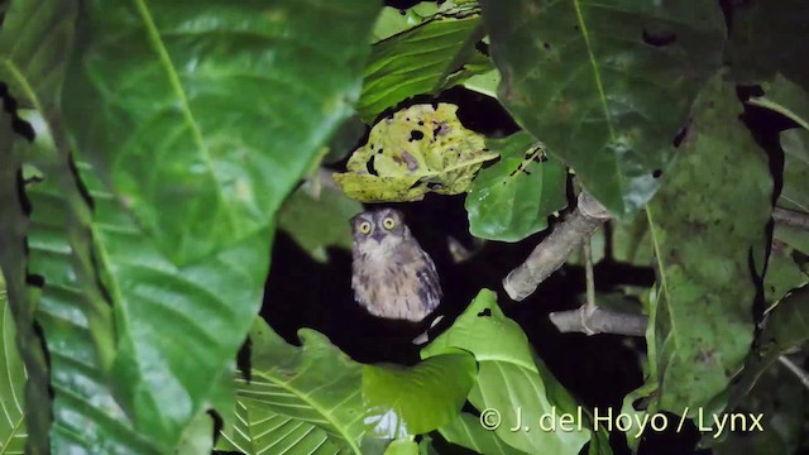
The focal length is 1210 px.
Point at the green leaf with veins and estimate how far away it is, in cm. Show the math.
Pixel: (707, 254)
Edge pixels: (689, 413), (722, 75)
Size in the image = √((722 - 689)² + (413 - 75)²) = 340 px
True size ≈ 29.3 cm
Depth = focal length · true size / size in the image = 1210 · 29.3 / 340 = 104.3 cm
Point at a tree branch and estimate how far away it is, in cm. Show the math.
Pixel: (556, 248)
Edge pixels: (508, 295), (599, 204)
Size in the image = √((599 - 508)² + (295 - 204)²) = 129 px
True size ≈ 12.9 cm
Depth = focal length · true size / size in the image = 1210 · 12.9 / 129 = 121.0 cm
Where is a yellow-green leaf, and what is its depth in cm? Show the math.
Pixel: (415, 157)
Edge pixels: (335, 180), (483, 137)
Size in the image = √((483 - 335)² + (180 - 137)²) = 154 px
True size ≈ 15.9 cm
Depth = focal length · true size / size in the image = 1210 · 15.9 / 154 = 124.9 cm
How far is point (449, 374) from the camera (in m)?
1.13
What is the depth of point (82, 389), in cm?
95.1
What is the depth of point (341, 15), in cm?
89.5
